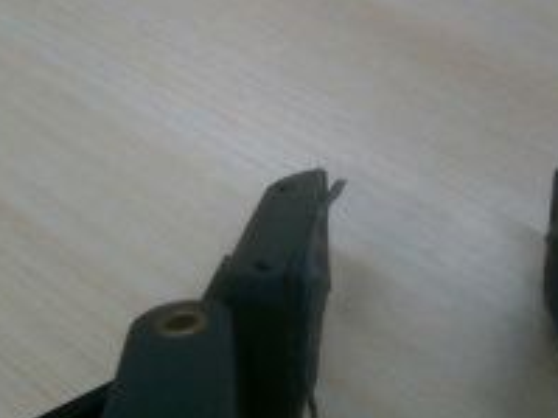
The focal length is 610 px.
Pixel (220, 340) has a depth from the camera of 0.065 metres.
Ranking pixel (253, 242) and pixel (407, 54) by depth, the farther comes out as pixel (407, 54).
The real-world distance between pixel (220, 340) and pixel (253, 242) is approximately 0.016 metres.
Seen from the camera, of pixel (368, 37) and pixel (416, 402) the further one is pixel (368, 37).
The range from the camera to pixel (144, 40) is 0.146 metres.
